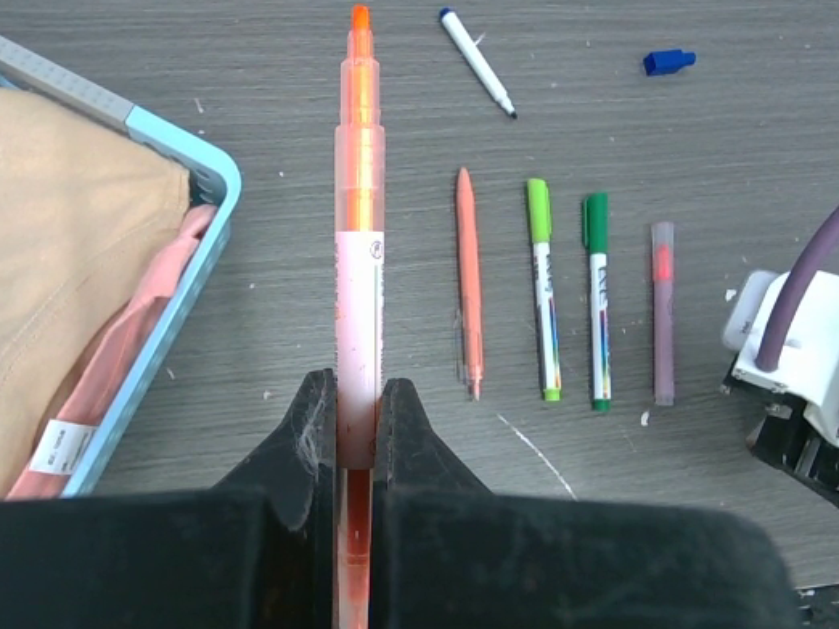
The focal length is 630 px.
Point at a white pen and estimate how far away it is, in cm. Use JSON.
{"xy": [447, 15], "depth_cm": 41.6}
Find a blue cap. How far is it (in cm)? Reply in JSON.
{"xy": [661, 63], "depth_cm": 42.8}
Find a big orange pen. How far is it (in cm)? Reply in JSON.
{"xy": [362, 132], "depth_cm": 12.0}
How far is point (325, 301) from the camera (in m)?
0.38
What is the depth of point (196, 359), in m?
0.37
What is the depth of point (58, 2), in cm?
39.0
